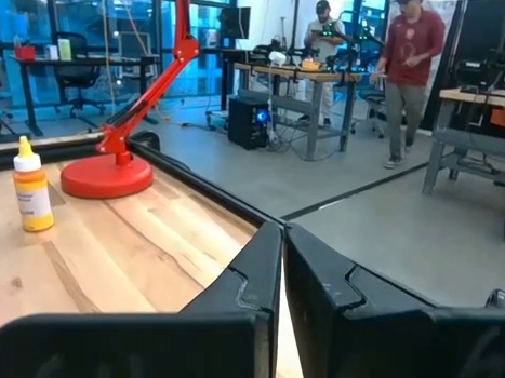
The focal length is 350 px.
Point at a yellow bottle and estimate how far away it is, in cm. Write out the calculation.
Position in the image: (29, 174)
Edge pixels: (21, 136), (40, 230)
Span in pixels = sqrt((40 - 21)^2 + (230 - 136)^2) = 96 px
Physical span ≈ 12.0 cm
Distance from the camera = focal length * physical span / span in pixels = 350 * 12.0 / 96 = 43.8 cm
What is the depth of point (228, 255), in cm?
42.8
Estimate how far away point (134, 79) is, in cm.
381.9
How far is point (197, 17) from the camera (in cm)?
387.5
